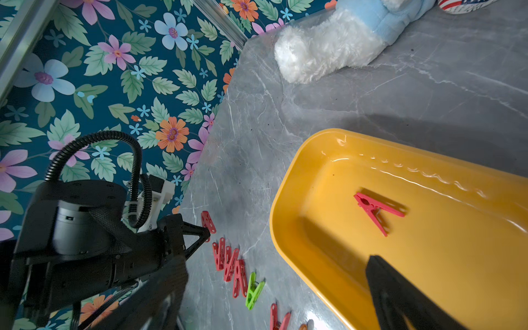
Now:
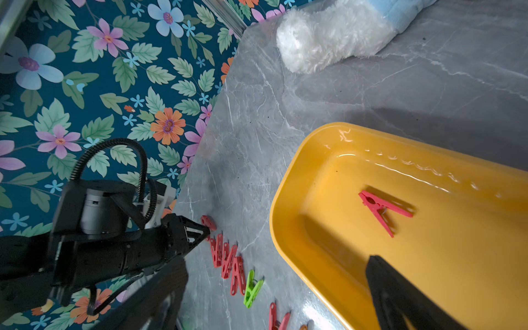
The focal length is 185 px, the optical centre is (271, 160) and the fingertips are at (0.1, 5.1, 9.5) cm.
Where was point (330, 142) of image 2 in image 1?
[327, 147]
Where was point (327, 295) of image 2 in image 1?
[327, 295]
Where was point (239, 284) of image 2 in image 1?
[241, 287]
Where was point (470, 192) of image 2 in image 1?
[456, 192]
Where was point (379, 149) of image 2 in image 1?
[372, 153]
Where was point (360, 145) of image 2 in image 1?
[354, 150]
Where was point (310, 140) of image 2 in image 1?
[307, 146]
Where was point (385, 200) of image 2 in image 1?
[379, 201]
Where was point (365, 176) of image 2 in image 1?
[360, 179]
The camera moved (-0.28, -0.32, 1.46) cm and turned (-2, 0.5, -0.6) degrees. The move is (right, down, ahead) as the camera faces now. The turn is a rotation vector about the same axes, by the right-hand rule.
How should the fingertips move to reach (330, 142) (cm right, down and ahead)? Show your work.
In image 1: (327, 147)
Lens distortion: small
Without the rotation = (327, 147) rotated by (2, -0.5, 0.6) degrees = (326, 141)
Parallax in x = 326 − 330 = -4 px, too small to triangulate
Depth ≈ 25.0 cm
Right of the camera = (x − centre x) × depth ÷ focal length = (330 − 271) × 25.0 ÷ 185 = 8.0 cm
Down from the camera = (y − centre y) × depth ÷ focal length = (142 − 160) × 25.0 ÷ 185 = -2.4 cm
From the fingertips = (right, down, depth) − fingertips = (8.0, -2.4, 25.0) − (0.1, 5.1, 9.5) = (7.9, -7.5, 15.5) cm
Would the fingertips close on that exact spot? no
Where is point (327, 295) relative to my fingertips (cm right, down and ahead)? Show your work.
In image 1: (327, 295)
Lens distortion: small
Without the rotation = (327, 295) rotated by (2, -0.5, 0.6) degrees = (323, 286)
Parallax in y = 286 − 295 = -9 px, too small to triangulate
Depth ≈ 17.6 cm
Right of the camera ≈ 5.3 cm
Down from the camera ≈ 12.0 cm
From the fingertips = (right, down, depth) − fingertips = (5.3, 12.0, 17.6) − (0.1, 5.1, 9.5) = (5.2, 6.9, 8.1) cm
Would the fingertips close on that exact spot? no
